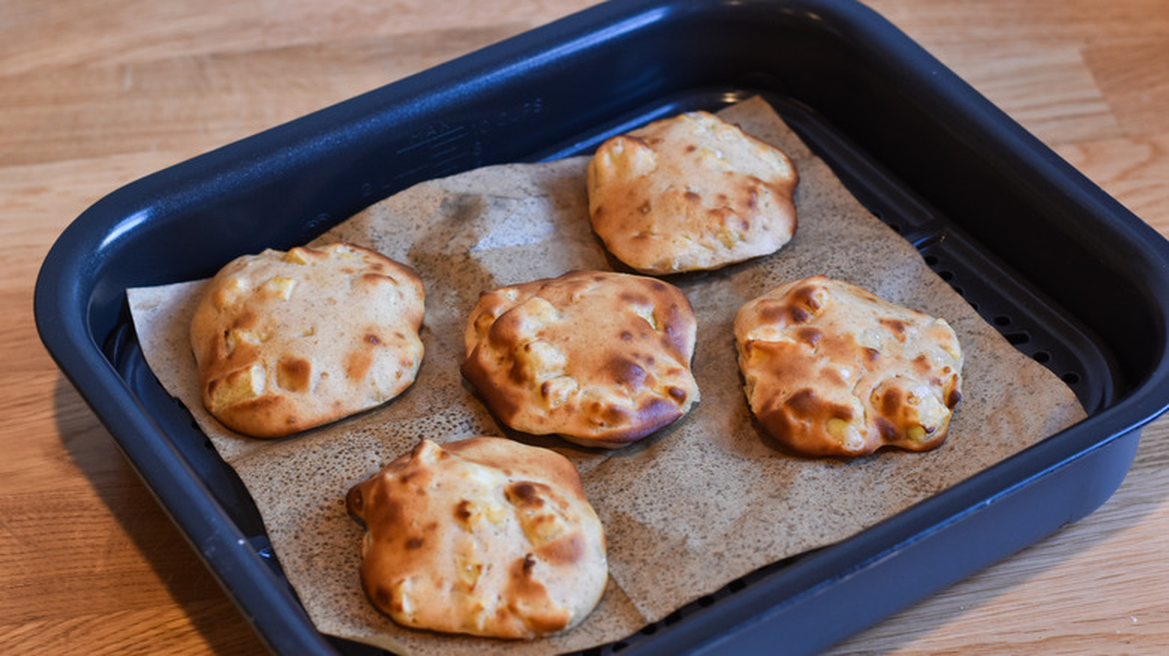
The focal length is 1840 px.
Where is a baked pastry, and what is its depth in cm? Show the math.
Location: (481, 539)
Edge pixels: (349, 509), (607, 563)
Size in the image = √((607 − 349)² + (563 − 509)²) = 264 px
Physical size ≈ 8.0 cm
Depth = focal length × physical size ÷ size in the image = 1840 × 8.0 ÷ 264 = 55.8 cm
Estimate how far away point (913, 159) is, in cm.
69.6
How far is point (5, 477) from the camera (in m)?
0.65
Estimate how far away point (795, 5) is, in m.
0.72
